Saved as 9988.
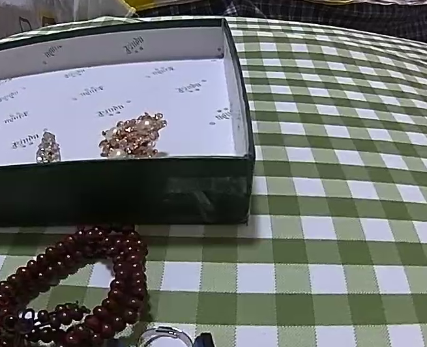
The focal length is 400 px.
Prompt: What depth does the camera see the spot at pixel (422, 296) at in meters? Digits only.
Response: 0.140

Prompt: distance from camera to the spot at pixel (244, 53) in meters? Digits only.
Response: 0.345

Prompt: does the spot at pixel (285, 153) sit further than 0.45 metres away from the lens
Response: No

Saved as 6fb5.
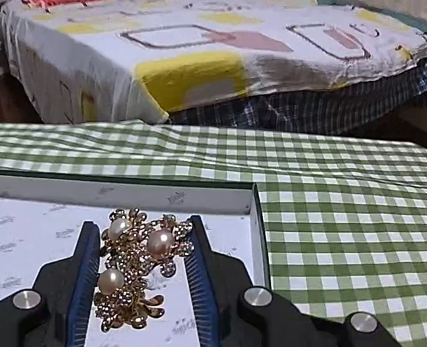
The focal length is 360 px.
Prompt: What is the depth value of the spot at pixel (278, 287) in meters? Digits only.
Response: 0.279

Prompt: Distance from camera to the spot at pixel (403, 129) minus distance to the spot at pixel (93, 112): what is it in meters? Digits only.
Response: 0.876

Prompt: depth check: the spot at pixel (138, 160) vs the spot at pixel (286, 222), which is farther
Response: spot at pixel (138, 160)

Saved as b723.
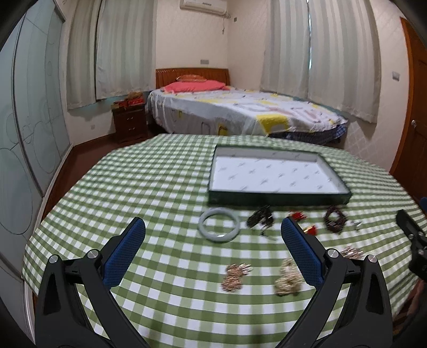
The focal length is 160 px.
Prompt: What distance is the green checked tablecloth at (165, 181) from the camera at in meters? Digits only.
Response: 0.370

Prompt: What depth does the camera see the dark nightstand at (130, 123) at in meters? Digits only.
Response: 1.882

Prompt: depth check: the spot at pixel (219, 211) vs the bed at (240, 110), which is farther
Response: bed at (240, 110)

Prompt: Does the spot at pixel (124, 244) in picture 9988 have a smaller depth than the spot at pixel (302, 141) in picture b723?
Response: Yes

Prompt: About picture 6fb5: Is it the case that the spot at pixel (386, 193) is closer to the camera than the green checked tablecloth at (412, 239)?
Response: No

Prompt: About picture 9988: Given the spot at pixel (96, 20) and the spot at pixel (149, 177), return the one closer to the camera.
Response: spot at pixel (149, 177)

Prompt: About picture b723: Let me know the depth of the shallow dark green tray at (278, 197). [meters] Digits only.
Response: 0.286

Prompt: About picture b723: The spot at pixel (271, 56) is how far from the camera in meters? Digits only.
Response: 1.736

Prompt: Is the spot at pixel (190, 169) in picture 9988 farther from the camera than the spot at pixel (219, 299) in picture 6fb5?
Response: Yes

